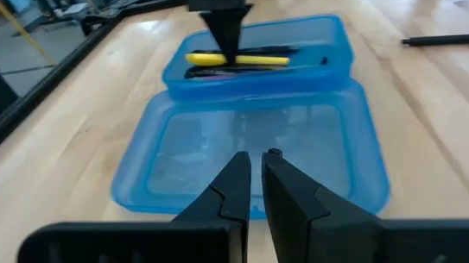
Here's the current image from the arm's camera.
In the photo, the yellow pen seen at [199, 59] is found to the left of the gripper.
Counting only the direction the gripper points, the yellow pen seen at [199, 59] is ahead of the jaw tips by 26.6 cm.
